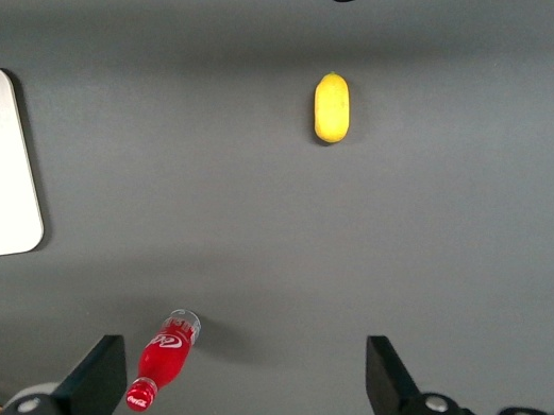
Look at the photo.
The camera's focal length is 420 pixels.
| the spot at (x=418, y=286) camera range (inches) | 23.9 |
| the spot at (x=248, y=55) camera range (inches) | 21.9 |
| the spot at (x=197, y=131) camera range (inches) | 22.5 |
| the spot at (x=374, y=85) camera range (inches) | 22.1 |
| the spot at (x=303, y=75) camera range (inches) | 22.0 |
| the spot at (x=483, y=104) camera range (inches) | 22.3 |
